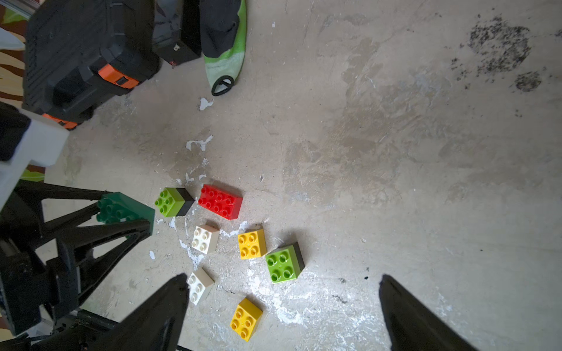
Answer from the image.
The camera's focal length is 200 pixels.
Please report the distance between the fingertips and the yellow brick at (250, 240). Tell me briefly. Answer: roughly 17.7 centimeters
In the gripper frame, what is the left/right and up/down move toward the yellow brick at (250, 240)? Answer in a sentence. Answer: Move the gripper 4.0 centimeters left and 10.4 centimeters down.
